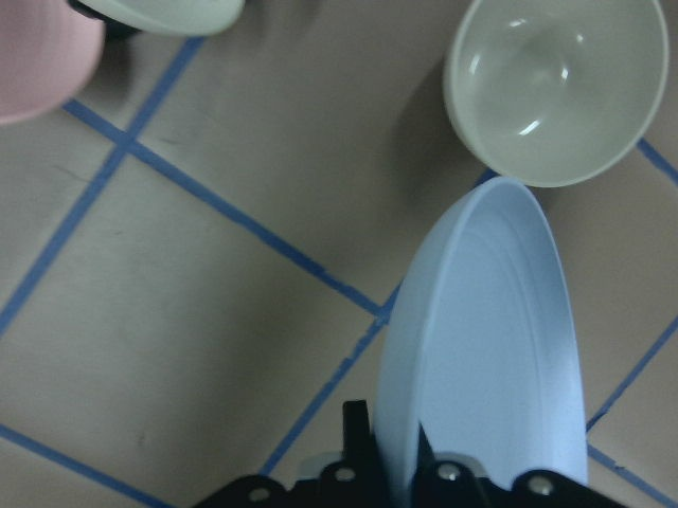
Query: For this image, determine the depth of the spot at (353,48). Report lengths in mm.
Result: About 356 millimetres
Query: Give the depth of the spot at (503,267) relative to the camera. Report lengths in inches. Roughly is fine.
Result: About 9 inches
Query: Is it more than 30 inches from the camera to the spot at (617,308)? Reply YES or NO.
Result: NO
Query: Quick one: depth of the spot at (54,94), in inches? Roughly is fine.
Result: About 11 inches
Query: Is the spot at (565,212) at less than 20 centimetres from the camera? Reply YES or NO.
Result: NO
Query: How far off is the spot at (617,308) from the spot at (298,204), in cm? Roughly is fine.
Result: About 30 centimetres
